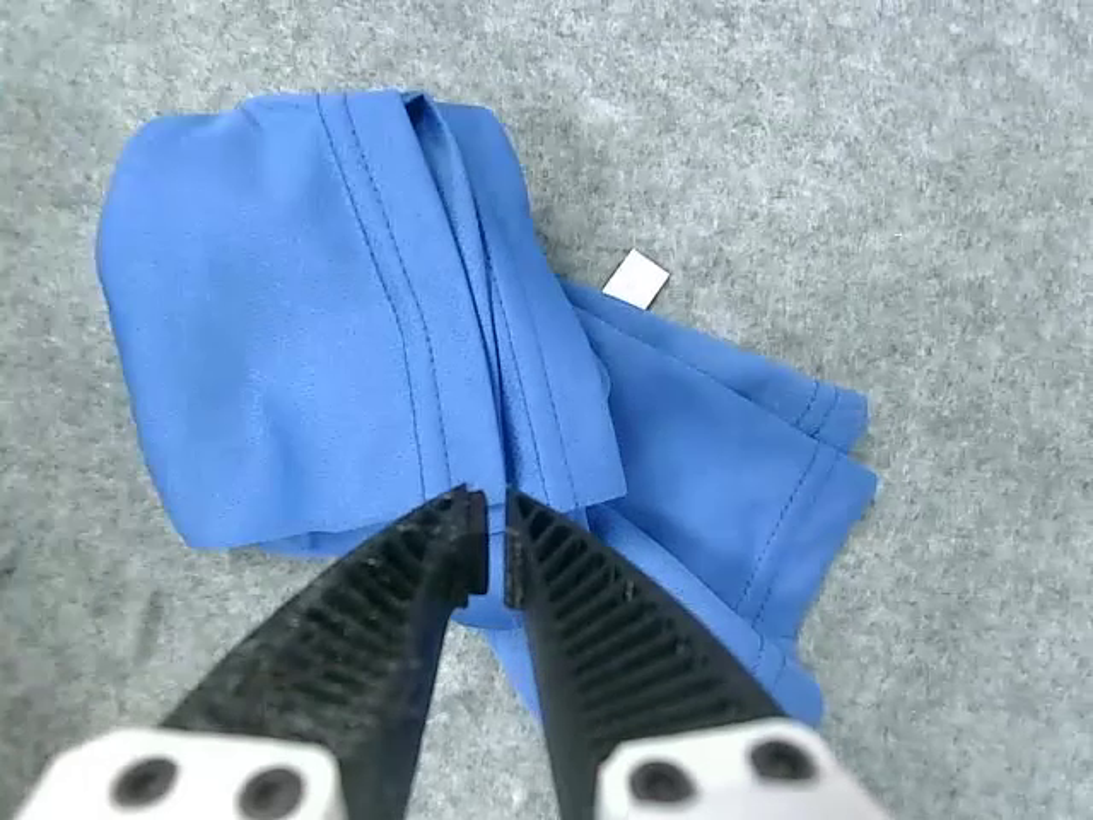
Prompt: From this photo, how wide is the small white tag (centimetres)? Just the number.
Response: 1.5

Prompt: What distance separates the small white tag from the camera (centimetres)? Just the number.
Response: 23.3

